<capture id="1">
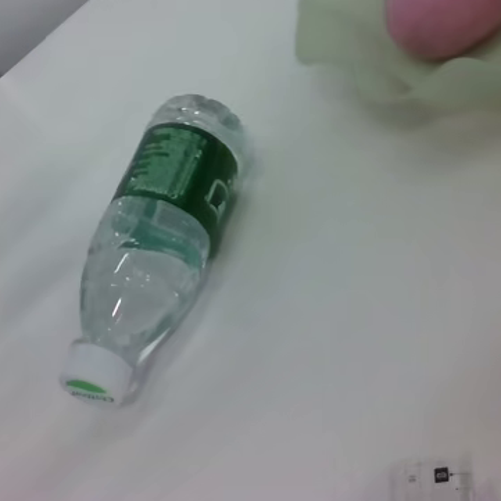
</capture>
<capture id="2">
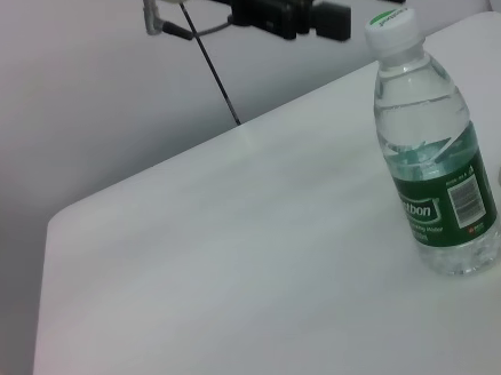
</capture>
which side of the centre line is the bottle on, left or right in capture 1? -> left
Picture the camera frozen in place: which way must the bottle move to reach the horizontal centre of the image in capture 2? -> left
